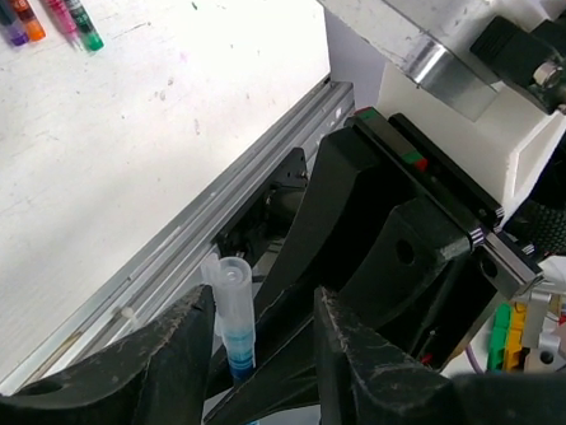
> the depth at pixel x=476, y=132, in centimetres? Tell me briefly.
Seen from the camera, pixel x=476, y=132 lies at a depth of 13.8 centimetres.
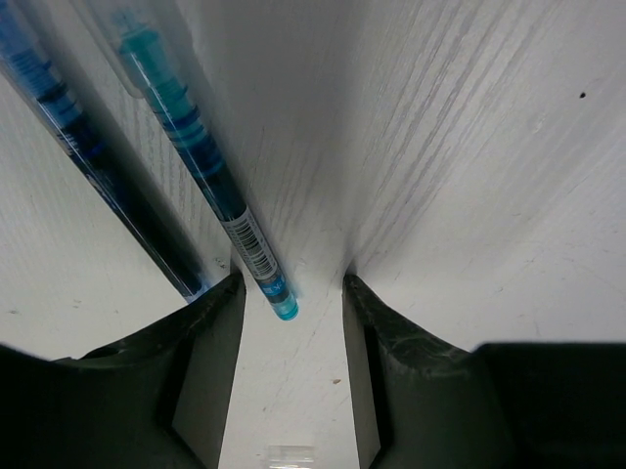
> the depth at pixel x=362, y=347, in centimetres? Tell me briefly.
Seen from the camera, pixel x=362, y=347 lies at a depth of 9.1 centimetres.
